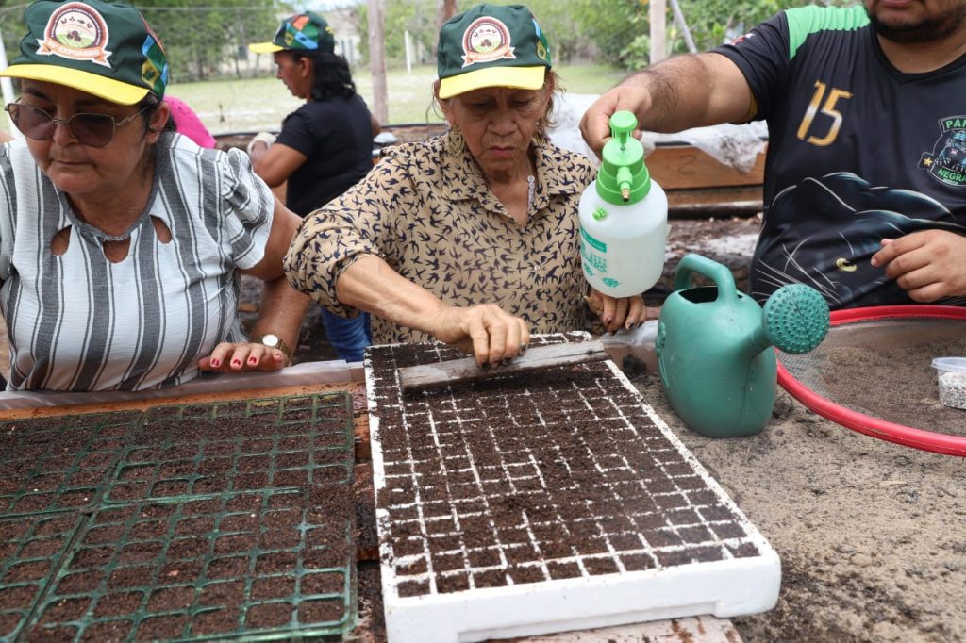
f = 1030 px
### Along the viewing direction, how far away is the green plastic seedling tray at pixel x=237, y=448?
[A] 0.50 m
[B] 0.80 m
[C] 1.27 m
[C]

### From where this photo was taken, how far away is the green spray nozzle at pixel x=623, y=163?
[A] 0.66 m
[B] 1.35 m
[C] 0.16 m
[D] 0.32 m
[B]

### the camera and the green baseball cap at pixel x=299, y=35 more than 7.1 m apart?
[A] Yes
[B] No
[B]

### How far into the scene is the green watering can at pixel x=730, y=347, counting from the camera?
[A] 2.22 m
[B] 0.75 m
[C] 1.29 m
[C]

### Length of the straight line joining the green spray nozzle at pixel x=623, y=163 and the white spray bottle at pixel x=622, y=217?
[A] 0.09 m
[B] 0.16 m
[A]

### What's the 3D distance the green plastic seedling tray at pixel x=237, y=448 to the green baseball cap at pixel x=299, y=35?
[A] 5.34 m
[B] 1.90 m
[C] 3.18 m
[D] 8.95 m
[B]

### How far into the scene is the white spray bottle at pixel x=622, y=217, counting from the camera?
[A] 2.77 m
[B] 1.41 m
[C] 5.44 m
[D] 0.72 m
[B]

